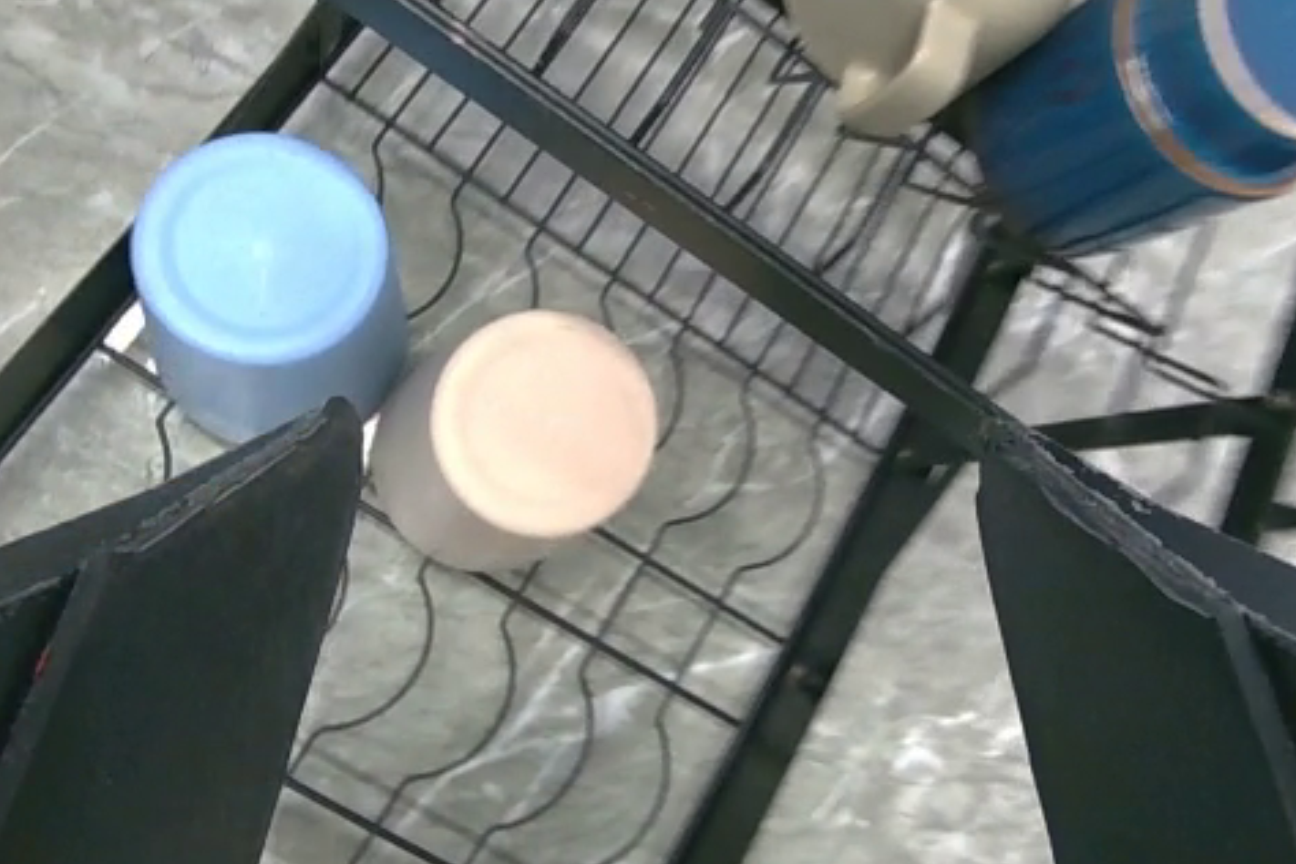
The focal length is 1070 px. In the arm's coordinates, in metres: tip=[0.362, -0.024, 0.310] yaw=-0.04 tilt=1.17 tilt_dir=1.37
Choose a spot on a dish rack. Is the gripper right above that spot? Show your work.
Dish rack: at (583, 118)
Going straight down, the gripper lands at: (489, 507)
Offset right in the picture ≈ -0.005 m, ignoring height (the point only appears right of the landing spot because of the viewpoint)
Offset up in the picture ≈ 0.065 m
Picture right, in the arm's axes = (cos(yaw), sin(yaw)) = (cos(-0.04), sin(-0.04)) = (0.999, -0.040)
Picture up, in the arm's axes = (-sin(yaw), cos(yaw)) = (0.040, 0.999)
Move = offset right × picture right + offset up × picture up = -0.005 × (0.999, -0.040) + 0.065 × (0.040, 0.999) = (-0.002, 0.065) m
Target = tip + move = (0.362, -0.024) + (-0.002, 0.065) = (0.360, 0.041) m
Length of the move = √((-0.002)² + 0.065²) = 0.065 m
Lined up (within 0.02 m)? 0.065 ≥ 0.02, so no
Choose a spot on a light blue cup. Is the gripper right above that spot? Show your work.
Light blue cup: at (261, 247)
Going straight down, the gripper lands at: (489, 507)
Offset right in the picture ≈ -0.063 m
Offset up in the picture ≈ 0.062 m
Picture right, in the arm's axes = (cos(yaw), sin(yaw)) = (cos(-0.04), sin(-0.04)) = (0.999, -0.040)
Picture up, in the arm's axes = (-sin(yaw), cos(yaw)) = (0.040, 0.999)
Move = offset right × picture right + offset up × picture up = -0.063 × (0.999, -0.040) + 0.062 × (0.040, 0.999) = (-0.060, 0.064) m
Target = tip + move = (0.362, -0.024) + (-0.060, 0.064) = (0.302, 0.040) m
Length of the move = √((-0.060)² + 0.064²) = 0.088 m
Lined up (within 0.02 m)? 0.088 ≥ 0.02, so no
